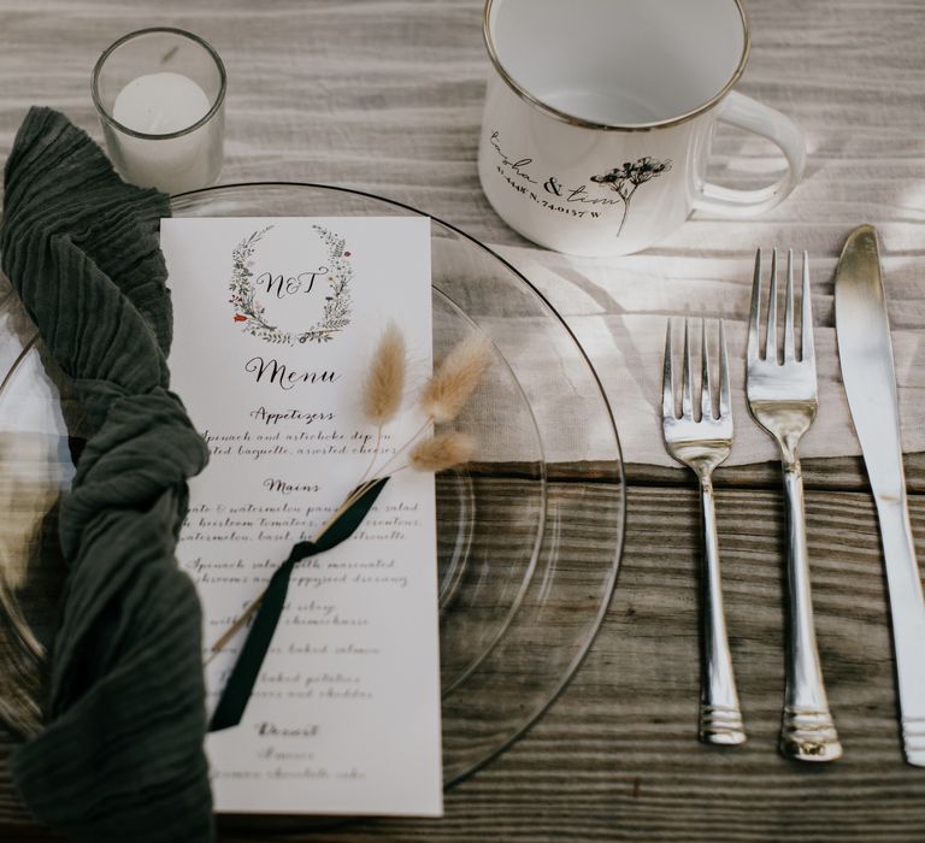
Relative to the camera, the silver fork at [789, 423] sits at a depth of 54.3 cm.
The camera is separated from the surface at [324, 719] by 47.1 cm.
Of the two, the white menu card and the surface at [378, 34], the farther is the surface at [378, 34].
